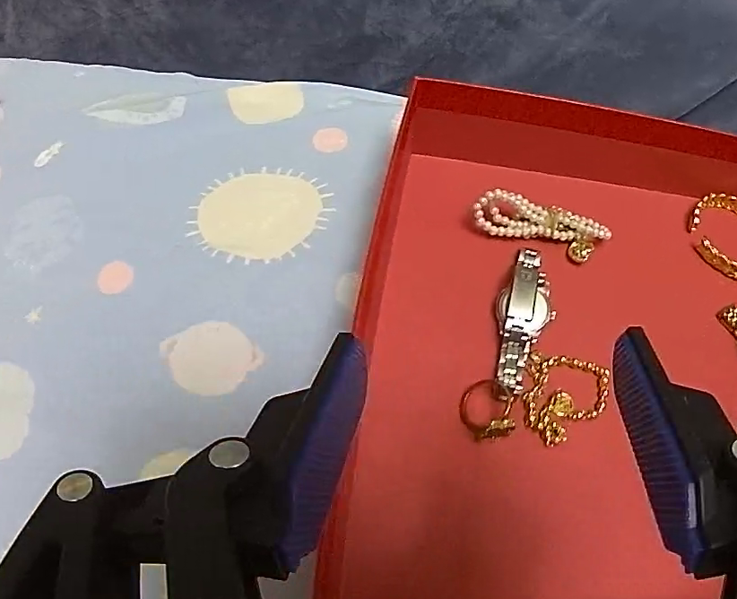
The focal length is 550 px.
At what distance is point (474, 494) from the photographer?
0.632 feet

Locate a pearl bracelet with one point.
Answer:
(538, 218)

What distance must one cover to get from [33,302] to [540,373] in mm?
231

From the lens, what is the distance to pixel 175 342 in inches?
8.86

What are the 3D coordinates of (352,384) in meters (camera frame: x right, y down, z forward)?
(-0.004, 0.018, 0.116)

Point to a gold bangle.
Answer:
(733, 236)

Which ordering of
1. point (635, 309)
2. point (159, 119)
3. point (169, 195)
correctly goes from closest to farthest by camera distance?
point (635, 309)
point (169, 195)
point (159, 119)

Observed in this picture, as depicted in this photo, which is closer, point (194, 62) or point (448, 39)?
point (448, 39)

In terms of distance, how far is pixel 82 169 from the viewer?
0.279 m

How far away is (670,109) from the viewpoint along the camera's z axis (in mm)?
641

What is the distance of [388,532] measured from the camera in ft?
0.607

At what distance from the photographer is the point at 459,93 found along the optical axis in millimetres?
258

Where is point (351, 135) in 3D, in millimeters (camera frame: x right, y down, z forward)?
(-11, -90, 302)

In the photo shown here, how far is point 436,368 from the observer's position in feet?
0.727

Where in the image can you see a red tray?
(390, 233)

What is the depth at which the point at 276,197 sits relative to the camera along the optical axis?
274 millimetres

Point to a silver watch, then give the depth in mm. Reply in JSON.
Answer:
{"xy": [524, 317], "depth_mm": 221}

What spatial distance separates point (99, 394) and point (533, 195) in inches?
9.03

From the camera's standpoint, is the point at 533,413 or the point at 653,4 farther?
the point at 653,4

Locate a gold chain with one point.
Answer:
(567, 402)

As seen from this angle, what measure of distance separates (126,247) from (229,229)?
5.3 cm

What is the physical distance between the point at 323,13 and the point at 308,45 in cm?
5.2
